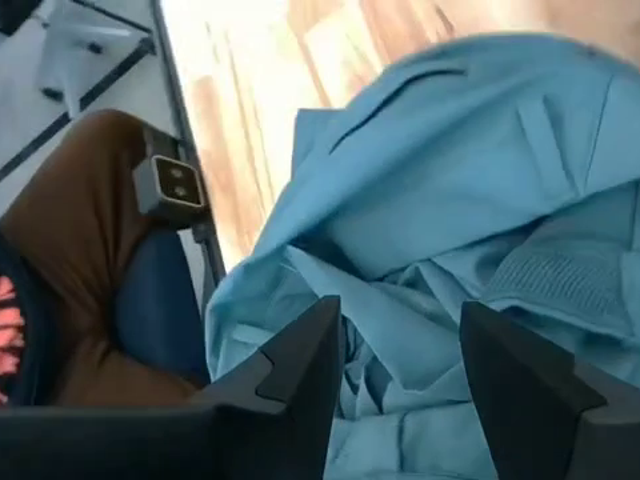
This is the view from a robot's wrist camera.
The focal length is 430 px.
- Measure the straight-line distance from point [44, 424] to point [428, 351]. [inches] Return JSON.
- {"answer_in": 7.1}
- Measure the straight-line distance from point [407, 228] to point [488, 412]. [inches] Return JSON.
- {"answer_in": 5.4}
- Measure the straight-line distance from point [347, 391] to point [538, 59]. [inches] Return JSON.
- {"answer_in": 7.3}
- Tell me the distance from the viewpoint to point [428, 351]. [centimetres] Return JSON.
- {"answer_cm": 19.7}
